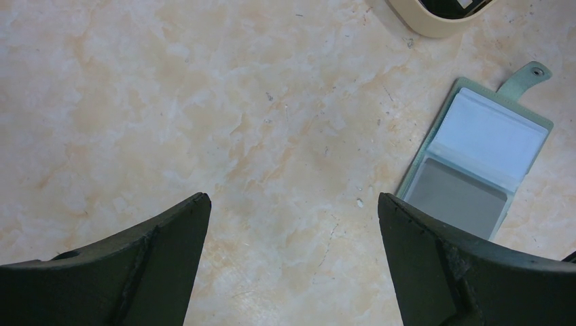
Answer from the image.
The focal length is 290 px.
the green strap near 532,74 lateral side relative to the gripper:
right
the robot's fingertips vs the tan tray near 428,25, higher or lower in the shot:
lower
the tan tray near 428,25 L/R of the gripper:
right
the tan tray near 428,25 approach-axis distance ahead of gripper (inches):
7.5
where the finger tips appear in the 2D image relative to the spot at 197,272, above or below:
above
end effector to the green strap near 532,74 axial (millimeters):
148
